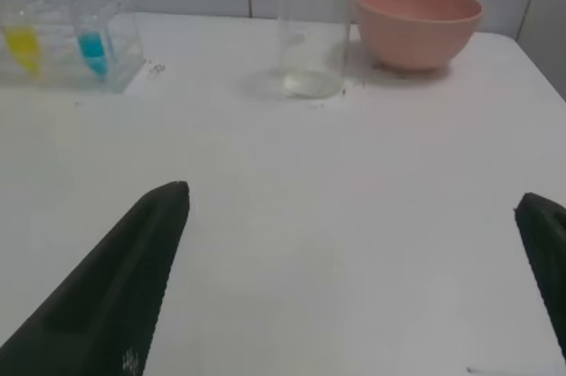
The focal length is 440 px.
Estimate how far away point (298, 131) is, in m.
0.421
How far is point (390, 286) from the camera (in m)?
0.285
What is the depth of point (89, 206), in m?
0.332
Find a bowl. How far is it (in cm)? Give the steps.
Pixel: (431, 40)
Edge pixels: (359, 27), (476, 27)
Apparent size = 476 - 359 = 117 px
True size: about 12.7 cm
Depth = focal length * true size / apparent size = 440 * 12.7 / 117 = 47.8 cm
